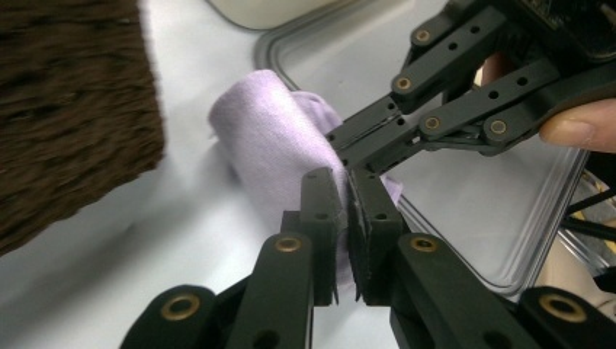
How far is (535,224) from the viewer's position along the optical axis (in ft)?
0.64

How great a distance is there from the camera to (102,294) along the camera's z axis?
0.11 meters

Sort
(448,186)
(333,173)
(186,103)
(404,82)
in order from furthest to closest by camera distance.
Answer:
(448,186) > (186,103) > (404,82) > (333,173)

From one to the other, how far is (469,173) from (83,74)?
0.20 meters

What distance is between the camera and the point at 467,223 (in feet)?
0.58

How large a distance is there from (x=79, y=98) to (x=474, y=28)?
0.14 m

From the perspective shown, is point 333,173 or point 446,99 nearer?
point 333,173

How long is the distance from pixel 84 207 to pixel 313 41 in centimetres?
15.3

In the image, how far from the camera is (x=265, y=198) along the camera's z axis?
113 millimetres

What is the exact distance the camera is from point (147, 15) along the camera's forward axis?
6.51 inches

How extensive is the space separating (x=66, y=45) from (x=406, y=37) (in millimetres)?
222

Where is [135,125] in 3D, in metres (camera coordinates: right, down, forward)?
(-0.057, -0.016, 0.103)

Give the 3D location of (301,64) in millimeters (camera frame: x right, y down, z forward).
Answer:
(-3, -65, 187)

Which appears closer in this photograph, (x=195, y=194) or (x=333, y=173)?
(x=333, y=173)

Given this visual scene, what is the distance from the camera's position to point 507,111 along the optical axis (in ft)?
0.36

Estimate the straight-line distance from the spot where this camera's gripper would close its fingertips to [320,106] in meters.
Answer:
0.04

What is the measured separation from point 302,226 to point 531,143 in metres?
0.23

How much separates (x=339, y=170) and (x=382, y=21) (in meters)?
0.18

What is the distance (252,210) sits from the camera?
14.1cm

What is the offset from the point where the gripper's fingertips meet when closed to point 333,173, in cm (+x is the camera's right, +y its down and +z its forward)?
(-0.2, -0.7, -1.3)

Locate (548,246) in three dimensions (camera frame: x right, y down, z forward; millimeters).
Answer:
(144, 43, 185)

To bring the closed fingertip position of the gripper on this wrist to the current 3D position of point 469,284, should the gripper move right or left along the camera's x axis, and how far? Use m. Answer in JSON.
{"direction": "right", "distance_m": 0.017}

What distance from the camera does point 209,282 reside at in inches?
4.85

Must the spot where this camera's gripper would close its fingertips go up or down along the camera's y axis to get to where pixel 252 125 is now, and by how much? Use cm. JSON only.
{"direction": "up", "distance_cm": 2.2}

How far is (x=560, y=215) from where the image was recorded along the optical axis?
0.659 feet

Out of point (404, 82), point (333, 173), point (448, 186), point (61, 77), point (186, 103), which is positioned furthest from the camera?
point (448, 186)
